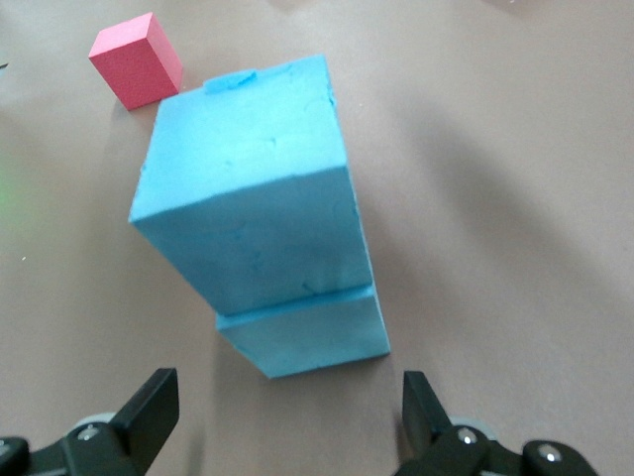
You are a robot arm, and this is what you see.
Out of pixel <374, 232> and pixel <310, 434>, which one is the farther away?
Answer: Pixel <374, 232>
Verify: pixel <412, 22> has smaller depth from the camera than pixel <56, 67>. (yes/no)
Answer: Yes
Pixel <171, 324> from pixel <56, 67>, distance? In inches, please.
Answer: 19.8 inches
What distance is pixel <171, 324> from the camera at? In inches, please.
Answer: 9.1 inches
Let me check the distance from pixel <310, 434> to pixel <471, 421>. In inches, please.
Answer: 2.8 inches
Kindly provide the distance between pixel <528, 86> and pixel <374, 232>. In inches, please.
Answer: 6.5 inches
